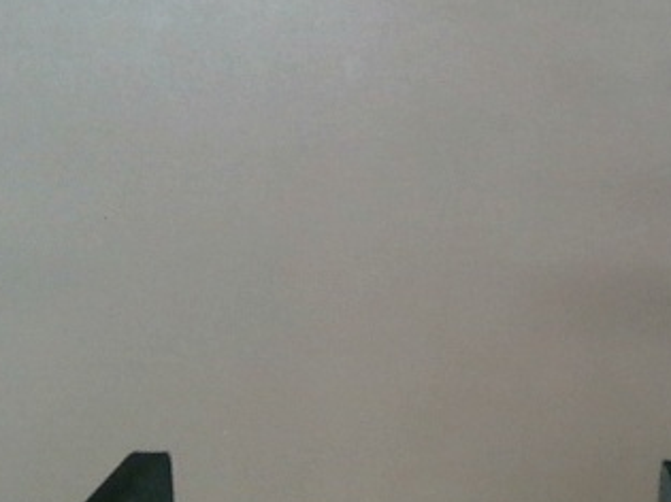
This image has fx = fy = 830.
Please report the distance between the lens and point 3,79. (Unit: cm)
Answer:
Maybe 66.4 cm.
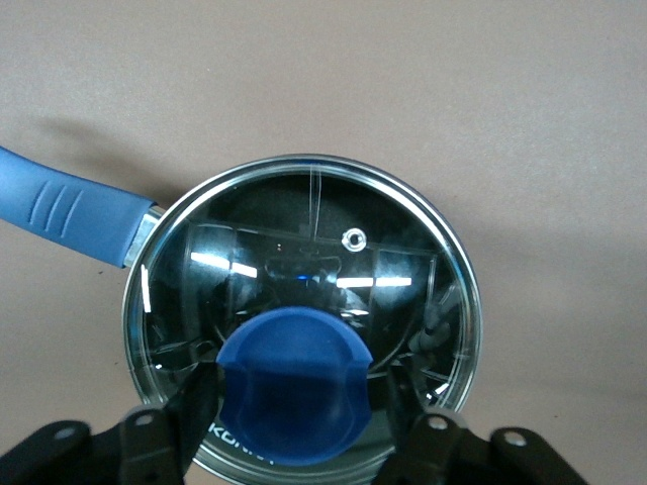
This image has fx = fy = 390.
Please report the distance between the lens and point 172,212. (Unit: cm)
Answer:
Maybe 17.6 cm.
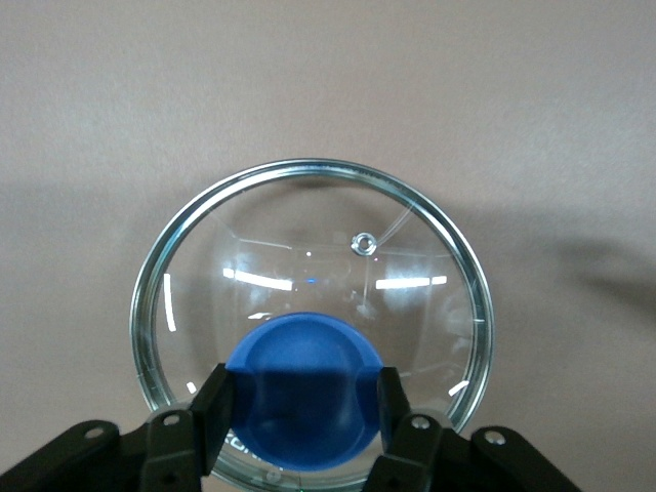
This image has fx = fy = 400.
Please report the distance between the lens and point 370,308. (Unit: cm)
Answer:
Maybe 22.6 cm.
